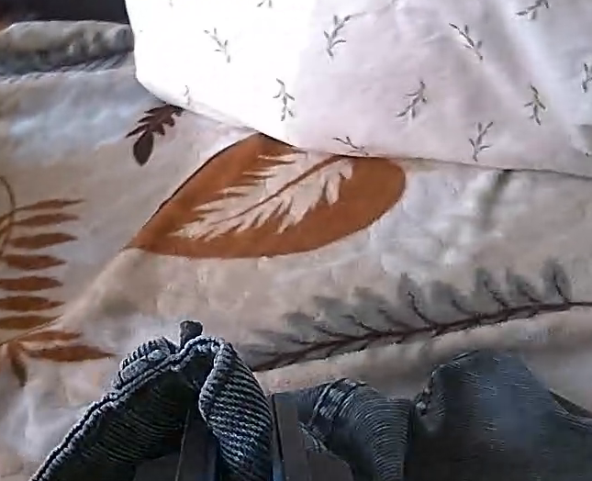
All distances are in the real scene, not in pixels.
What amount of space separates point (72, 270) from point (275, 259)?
0.414 ft

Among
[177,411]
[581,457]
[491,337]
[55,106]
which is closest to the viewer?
[177,411]

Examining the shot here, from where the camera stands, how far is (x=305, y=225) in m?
0.328

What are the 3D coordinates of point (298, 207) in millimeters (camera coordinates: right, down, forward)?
(2, -19, 337)

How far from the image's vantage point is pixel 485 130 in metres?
0.316

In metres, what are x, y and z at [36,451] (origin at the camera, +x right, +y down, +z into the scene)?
(-0.133, 0.109, 0.256)

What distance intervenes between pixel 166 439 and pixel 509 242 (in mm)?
247

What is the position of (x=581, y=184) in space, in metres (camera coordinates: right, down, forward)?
(0.180, -0.036, 0.322)

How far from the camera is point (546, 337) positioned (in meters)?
0.255

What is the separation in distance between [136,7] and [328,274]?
0.753 ft

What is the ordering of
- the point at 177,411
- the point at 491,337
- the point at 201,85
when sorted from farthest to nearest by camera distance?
1. the point at 201,85
2. the point at 491,337
3. the point at 177,411

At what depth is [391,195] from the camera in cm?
33.3

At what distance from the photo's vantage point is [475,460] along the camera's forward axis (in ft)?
0.696

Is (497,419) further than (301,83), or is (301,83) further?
(301,83)

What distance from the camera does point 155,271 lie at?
31.8 centimetres

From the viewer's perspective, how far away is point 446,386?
0.763ft

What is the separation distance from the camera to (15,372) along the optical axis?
0.920ft

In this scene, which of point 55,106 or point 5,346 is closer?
point 5,346

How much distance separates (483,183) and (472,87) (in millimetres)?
59

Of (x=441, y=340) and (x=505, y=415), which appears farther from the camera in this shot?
(x=441, y=340)

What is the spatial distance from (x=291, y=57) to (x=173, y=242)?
12.9 cm

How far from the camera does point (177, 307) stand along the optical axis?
30.3 centimetres

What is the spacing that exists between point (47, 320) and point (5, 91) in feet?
0.742
